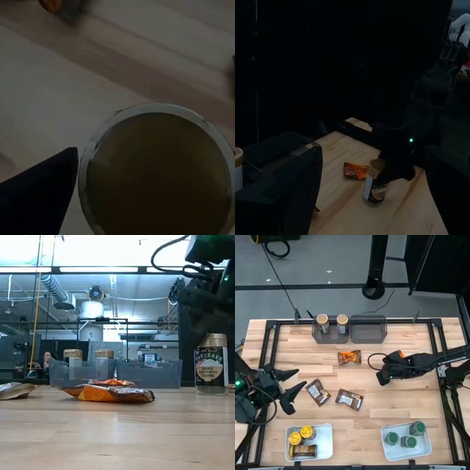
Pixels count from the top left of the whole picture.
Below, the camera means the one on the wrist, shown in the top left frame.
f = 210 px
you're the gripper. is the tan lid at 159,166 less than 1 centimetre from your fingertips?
no
